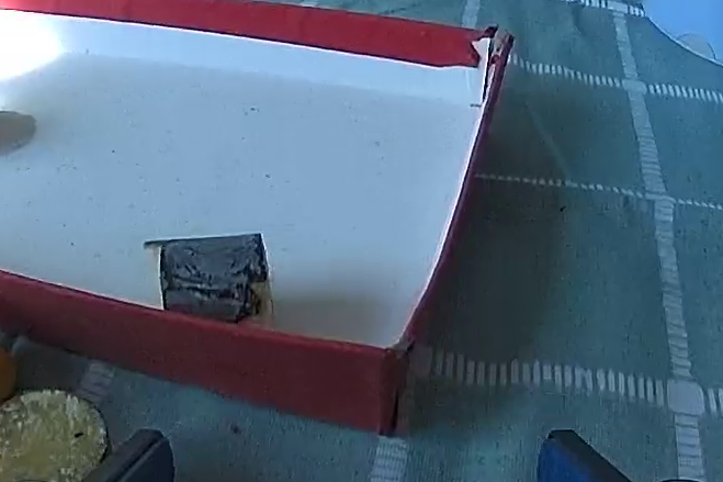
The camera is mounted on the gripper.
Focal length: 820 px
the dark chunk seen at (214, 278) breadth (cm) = 3.0
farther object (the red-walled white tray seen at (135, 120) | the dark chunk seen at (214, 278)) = red-walled white tray
